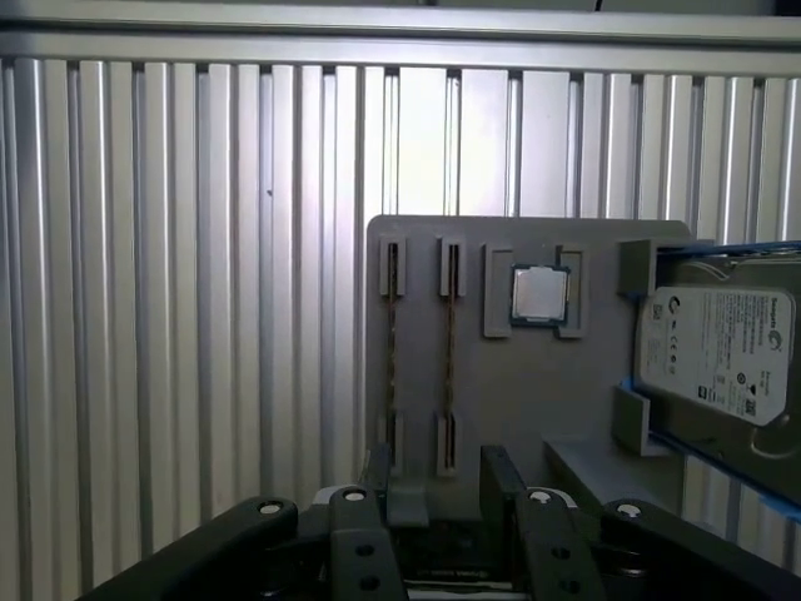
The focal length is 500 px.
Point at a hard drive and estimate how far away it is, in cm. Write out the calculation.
Location: (716, 362)
Endpoints: (717, 247), (717, 461)
Span in the image = 461 − 247 = 214 px
Physical span ≈ 10.4 cm
Depth = focal length × physical span ÷ span in the image = 500 × 10.4 ÷ 214 = 24.3 cm
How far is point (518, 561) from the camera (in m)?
0.10
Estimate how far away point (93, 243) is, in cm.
31.4
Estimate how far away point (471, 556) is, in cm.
26.1
